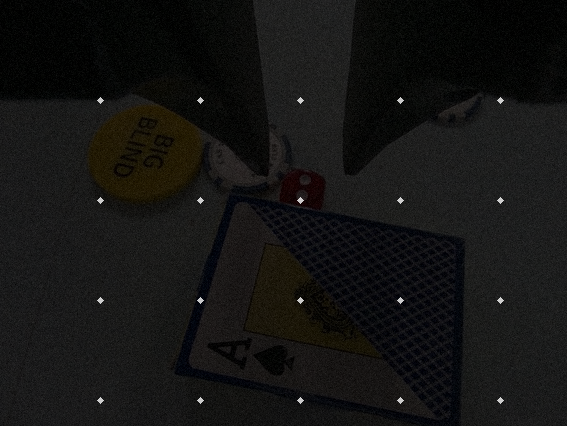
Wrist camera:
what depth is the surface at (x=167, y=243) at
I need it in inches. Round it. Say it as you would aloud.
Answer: Six inches
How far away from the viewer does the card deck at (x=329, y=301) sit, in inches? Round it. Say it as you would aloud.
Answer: Five inches
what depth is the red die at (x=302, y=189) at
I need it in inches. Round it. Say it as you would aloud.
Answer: Six inches
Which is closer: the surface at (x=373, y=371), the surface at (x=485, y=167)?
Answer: The surface at (x=373, y=371)
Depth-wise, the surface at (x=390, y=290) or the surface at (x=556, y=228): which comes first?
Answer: The surface at (x=390, y=290)
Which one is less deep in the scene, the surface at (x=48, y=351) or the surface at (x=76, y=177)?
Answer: The surface at (x=48, y=351)
